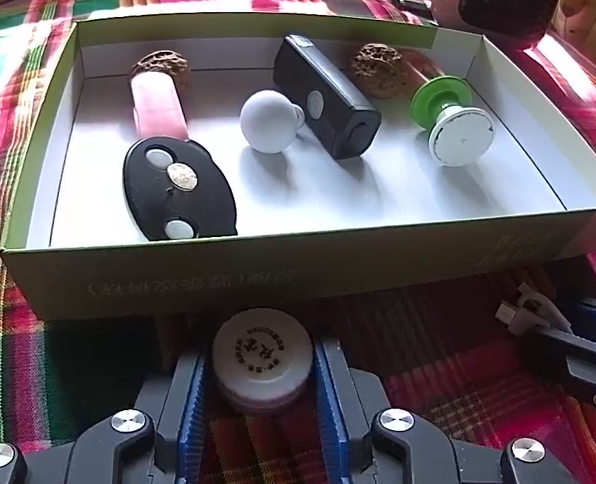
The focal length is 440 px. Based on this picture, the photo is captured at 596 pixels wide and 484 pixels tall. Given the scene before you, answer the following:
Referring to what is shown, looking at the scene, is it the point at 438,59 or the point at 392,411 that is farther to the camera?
the point at 438,59

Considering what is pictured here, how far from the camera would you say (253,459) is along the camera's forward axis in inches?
4.32

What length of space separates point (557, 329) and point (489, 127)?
0.319 ft

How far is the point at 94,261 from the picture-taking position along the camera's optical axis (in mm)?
100

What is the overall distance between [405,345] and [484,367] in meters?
0.031

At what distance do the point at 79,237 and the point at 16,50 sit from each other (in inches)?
6.80

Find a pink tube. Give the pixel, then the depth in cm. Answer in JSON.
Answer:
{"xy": [159, 106], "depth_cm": 15.5}

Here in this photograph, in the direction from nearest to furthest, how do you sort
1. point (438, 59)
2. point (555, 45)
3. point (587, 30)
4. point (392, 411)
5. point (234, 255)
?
point (392, 411)
point (234, 255)
point (438, 59)
point (555, 45)
point (587, 30)

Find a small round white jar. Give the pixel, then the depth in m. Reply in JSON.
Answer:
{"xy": [262, 358], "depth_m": 0.108}

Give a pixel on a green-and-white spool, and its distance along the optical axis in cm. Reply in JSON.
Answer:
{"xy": [452, 120], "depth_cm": 17.7}

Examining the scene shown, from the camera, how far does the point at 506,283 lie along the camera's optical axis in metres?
0.164

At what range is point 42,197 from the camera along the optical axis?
129 millimetres

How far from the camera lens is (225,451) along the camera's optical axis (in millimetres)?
110

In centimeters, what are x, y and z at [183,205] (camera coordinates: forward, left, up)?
(13.4, 3.6, 1.1)

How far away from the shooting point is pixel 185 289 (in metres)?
0.118

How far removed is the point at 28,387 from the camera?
0.352 feet

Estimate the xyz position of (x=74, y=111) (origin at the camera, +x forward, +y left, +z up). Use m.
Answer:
(0.177, 0.103, 0.061)

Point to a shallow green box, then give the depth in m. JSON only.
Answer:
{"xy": [332, 265], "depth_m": 0.126}

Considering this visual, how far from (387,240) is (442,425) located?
61 mm

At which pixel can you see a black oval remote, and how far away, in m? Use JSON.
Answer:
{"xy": [179, 187], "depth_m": 0.126}

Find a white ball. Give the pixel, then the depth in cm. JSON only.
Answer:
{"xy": [269, 121], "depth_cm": 16.8}

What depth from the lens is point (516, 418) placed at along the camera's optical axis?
0.420 ft

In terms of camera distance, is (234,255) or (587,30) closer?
(234,255)
